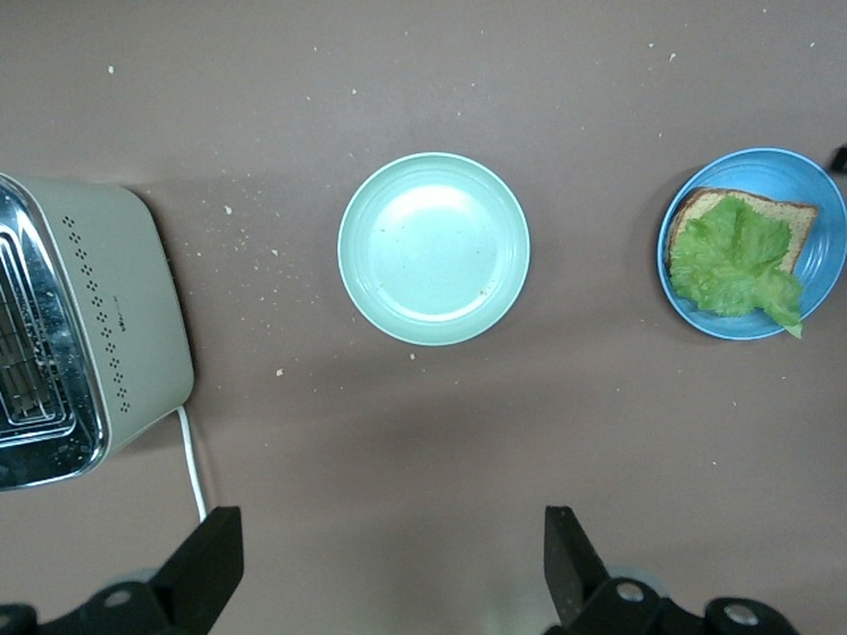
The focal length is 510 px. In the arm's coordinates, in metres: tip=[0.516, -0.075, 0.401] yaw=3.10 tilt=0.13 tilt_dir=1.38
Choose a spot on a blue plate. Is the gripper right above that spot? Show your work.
Blue plate: pixel (433, 237)
Where the gripper would land: (425, 300)
Error right in the image ≈ 0.009 m
Error up in the image ≈ 0.066 m
Image right, in the arm's axes = (cos(yaw), sin(yaw)) = (cos(3.10), sin(3.10)) = (-0.999, 0.042)
Image up, in the arm's axes = (-sin(yaw), cos(yaw)) = (-0.042, -0.999)
Move = error right × image right + error up × image up = 0.009 × (-0.999, 0.042) + 0.066 × (-0.042, -0.999) = (-0.012, -0.066) m
Target = tip + move = (0.516, -0.075) + (-0.012, -0.066) = (0.504, -0.141) m
Length of the move = √((-0.012)² + (-0.066)²) = 0.067 m
Lined up (within 0.02 m)? 0.067 ≥ 0.02, so no
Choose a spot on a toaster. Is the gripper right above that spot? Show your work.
Toaster: pixel (95, 356)
Where the gripper would land: (425, 300)
Error right in the image ≈ -0.256 m
Error up in the image ≈ -0.012 m
Image right, in the arm's axes = (cos(yaw), sin(yaw)) = (cos(3.10), sin(3.10)) = (-0.999, 0.042)
Image up, in the arm's axes = (-sin(yaw), cos(yaw)) = (-0.042, -0.999)
Move = error right × image right + error up × image up = -0.256 × (-0.999, 0.042) + (-0.012) × (-0.042, -0.999) = (0.256, 0.001) m
Target = tip + move = (0.516, -0.075) + (0.256, 0.001) = (0.772, -0.074) m
Length of the move = √(0.256² + 0.001²) = 0.256 m
Lined up (within 0.02 m)? 0.256 ≥ 0.02, so no
